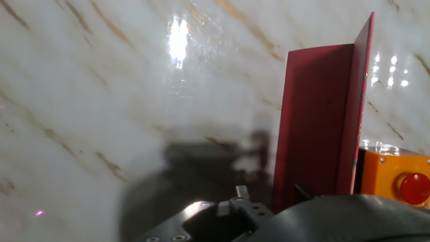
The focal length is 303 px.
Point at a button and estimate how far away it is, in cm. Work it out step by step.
Pixel: (414, 187)
Endpoints: (414, 173), (414, 203)
Span in the image = 203 - 173 = 30 px
Real span ≈ 3.8 cm
Depth = focal length · real span / span in the image = 303 · 3.8 / 30 = 38.4 cm
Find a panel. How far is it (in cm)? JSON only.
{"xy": [321, 127], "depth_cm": 36.3}
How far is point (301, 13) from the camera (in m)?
0.42
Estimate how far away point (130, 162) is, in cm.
41.3
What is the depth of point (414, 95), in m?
0.45
